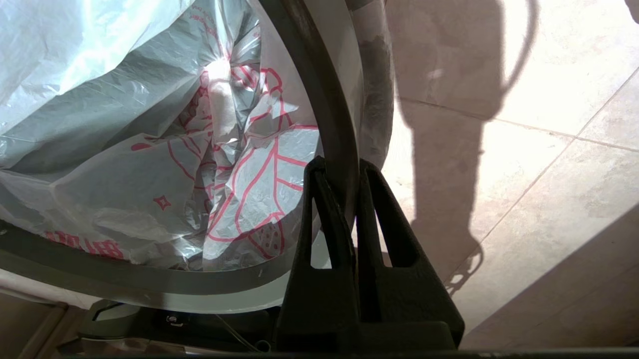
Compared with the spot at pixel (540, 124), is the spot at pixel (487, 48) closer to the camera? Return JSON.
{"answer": true}
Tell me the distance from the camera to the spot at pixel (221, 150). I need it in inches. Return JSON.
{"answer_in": 10.0}
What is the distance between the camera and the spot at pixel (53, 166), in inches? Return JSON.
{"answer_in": 7.9}
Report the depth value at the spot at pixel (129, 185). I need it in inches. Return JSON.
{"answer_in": 8.2}
